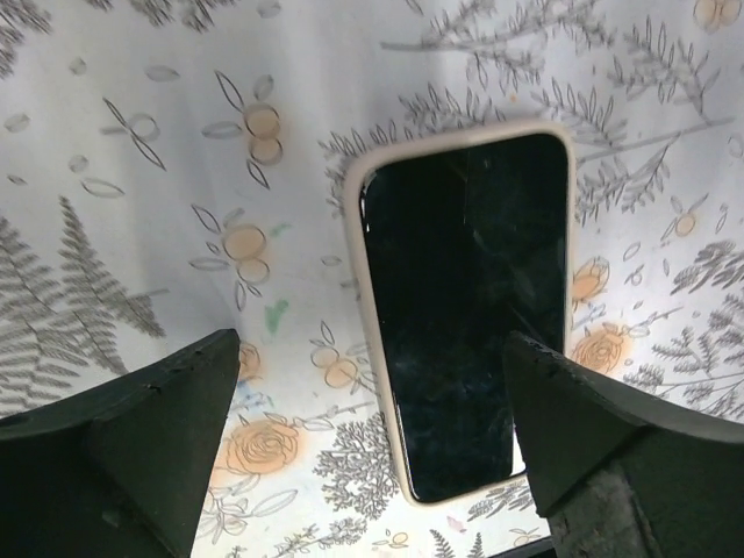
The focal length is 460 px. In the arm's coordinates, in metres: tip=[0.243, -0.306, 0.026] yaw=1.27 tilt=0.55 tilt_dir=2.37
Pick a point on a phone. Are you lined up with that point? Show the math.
Phone: at (465, 314)
Going straight down, the gripper lands at: (357, 322)
Gap right in the image ≈ 0.035 m
Gap up in the image ≈ 0.005 m
Image right, in the arm's axes = (cos(yaw), sin(yaw)) = (cos(1.27), sin(1.27)) = (0.296, 0.955)
Image up, in the arm's axes = (-sin(yaw), cos(yaw)) = (-0.955, 0.296)
Move = gap right × image right + gap up × image up = 0.035 × (0.296, 0.955) + 0.005 × (-0.955, 0.296) = (0.006, 0.035) m
Goal = tip + move = (0.243, -0.306) + (0.006, 0.035) = (0.249, -0.271) m
Distance to move = √(0.006² + 0.035²) = 0.036 m
Lined up (within 0.02 m)? 0.036 ≥ 0.02, so no
